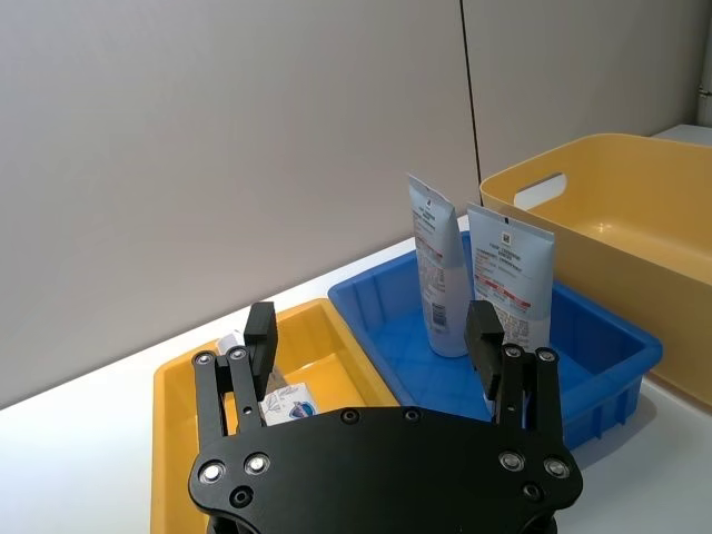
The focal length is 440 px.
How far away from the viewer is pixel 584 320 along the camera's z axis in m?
0.348

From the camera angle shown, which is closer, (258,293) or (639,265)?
(639,265)

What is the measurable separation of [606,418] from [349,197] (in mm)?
380

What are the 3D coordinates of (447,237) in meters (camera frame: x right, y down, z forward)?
(0.072, -0.024, 0.340)

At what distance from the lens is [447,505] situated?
0.095 metres

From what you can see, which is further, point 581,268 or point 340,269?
point 340,269

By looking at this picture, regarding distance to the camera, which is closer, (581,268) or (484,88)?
(581,268)

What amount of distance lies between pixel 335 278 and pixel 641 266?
386mm

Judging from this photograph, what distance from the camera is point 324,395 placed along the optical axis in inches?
16.70

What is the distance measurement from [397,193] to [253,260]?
0.699 ft

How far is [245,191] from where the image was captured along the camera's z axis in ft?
1.747

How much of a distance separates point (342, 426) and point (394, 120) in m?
0.483

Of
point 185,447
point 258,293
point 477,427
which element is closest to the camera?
point 477,427

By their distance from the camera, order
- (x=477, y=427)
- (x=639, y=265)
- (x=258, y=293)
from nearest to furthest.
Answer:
(x=477, y=427), (x=639, y=265), (x=258, y=293)

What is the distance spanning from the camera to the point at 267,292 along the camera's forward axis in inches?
23.85

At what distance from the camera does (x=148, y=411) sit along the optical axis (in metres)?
0.455

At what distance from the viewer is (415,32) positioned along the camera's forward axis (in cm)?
49.6

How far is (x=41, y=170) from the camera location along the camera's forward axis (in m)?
0.435

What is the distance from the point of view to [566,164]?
477mm

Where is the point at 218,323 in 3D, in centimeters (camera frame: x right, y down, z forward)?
(-17.9, 7.2, 57.1)

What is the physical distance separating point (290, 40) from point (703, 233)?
0.454m

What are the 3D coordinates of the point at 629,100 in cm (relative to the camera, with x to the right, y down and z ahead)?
(41.1, -25.1, 65.0)

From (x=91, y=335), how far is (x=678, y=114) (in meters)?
0.921
